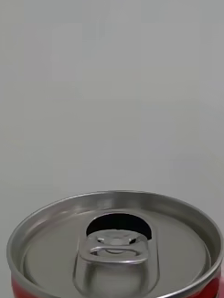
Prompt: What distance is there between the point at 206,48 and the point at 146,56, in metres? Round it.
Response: Roughly 0.08 metres.

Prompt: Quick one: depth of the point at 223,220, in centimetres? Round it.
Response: Roughly 47 centimetres.

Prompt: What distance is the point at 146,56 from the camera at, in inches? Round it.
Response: Roughly 14 inches.

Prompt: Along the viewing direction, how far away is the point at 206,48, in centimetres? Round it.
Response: Roughly 40 centimetres.

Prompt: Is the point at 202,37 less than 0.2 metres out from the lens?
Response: No.

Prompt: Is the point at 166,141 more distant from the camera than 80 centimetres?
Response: No.

